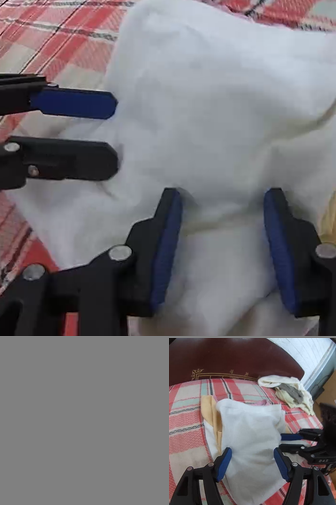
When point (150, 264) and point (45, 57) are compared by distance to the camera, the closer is point (150, 264).
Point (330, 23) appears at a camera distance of 0.157 metres.
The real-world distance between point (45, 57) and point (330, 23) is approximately 0.288 metres.
